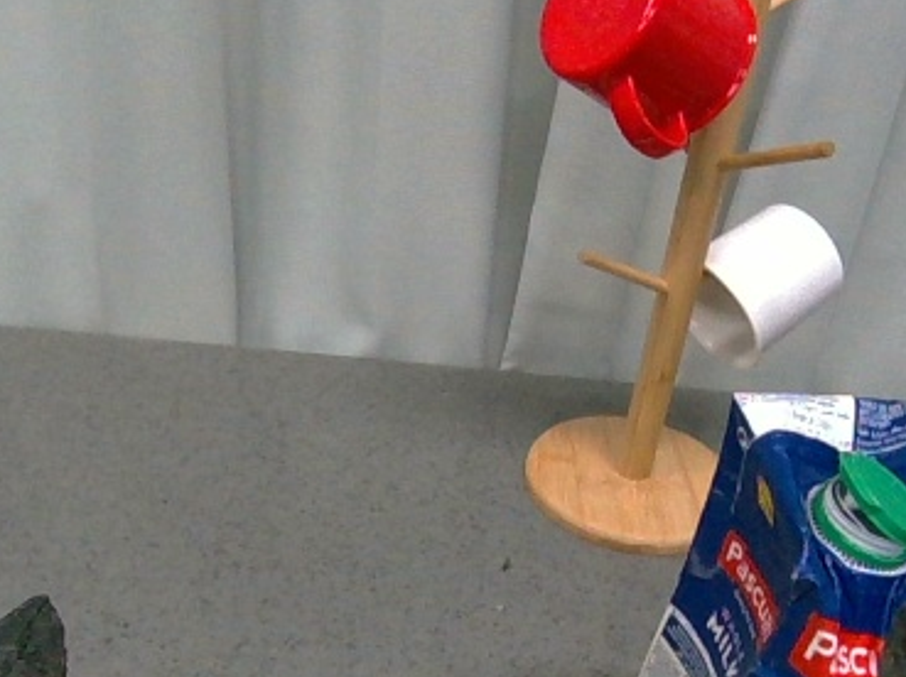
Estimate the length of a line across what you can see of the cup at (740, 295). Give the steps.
Actual size ≈ 9.0 cm
Edge pixels: (696, 337), (819, 223)
Size in pixels = √((819 − 696)² + (337 − 223)²) = 168 px
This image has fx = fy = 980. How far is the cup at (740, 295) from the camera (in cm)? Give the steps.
Depth = focal length × actual size ÷ size in pixels = 980 × 9.0 ÷ 168 = 52.5 cm
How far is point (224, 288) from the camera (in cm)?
71.1
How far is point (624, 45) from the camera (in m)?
0.41
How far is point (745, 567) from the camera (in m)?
0.31
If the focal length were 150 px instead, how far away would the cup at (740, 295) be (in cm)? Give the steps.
Depth = focal length × actual size ÷ size in pixels = 150 × 9.0 ÷ 168 = 8.0 cm
